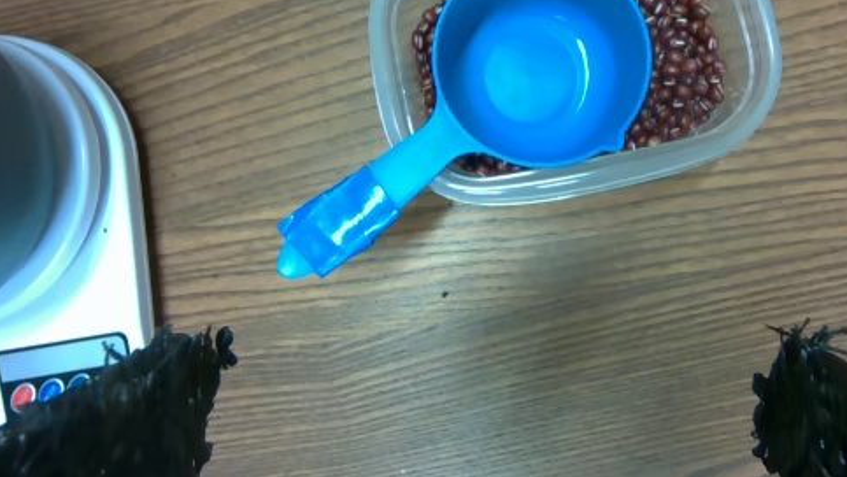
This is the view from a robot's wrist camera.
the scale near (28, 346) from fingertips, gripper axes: 23.1 centimetres to the left, 12.7 centimetres down, 14.0 centimetres forward.
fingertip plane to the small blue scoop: 18.5 centimetres.
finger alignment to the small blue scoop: 2.0 centimetres to the right, 0.3 centimetres up.
